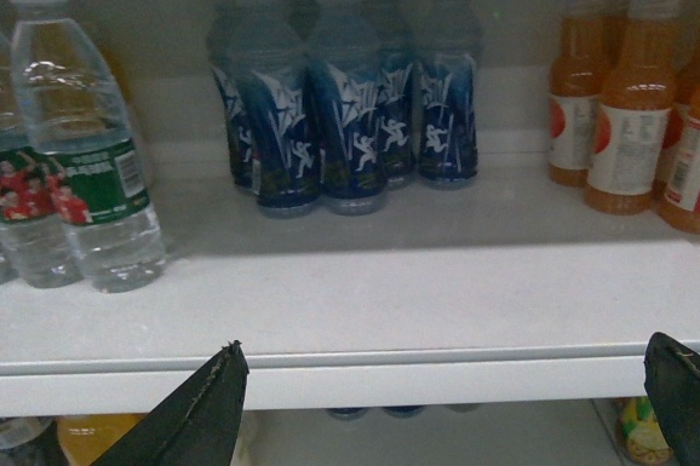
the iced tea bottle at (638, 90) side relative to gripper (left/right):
right
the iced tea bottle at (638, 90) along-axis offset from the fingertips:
0.368 metres
